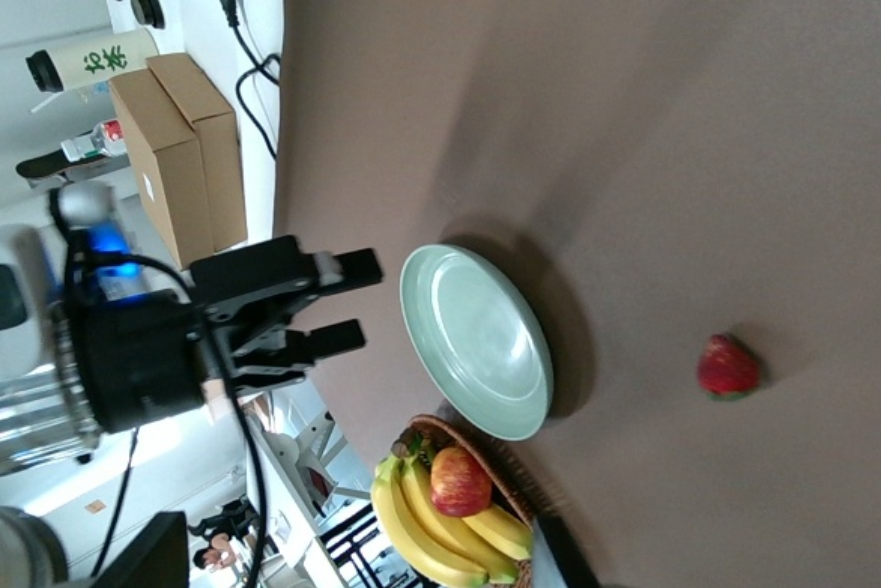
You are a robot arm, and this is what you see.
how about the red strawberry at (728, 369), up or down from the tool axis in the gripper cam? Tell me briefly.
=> That's a move up.
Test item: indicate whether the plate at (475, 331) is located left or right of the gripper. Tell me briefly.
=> My answer: right.
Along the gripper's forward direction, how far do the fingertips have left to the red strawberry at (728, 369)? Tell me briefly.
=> 16.3 centimeters.
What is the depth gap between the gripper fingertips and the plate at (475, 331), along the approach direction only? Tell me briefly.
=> Roughly 37.2 centimeters ahead of the tips.
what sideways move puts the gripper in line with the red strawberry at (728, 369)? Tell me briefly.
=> My estimate is 19.6 centimeters to the right.
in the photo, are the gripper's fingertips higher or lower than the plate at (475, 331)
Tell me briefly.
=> In the photo, the gripper's fingertips appear lower than the plate at (475, 331).
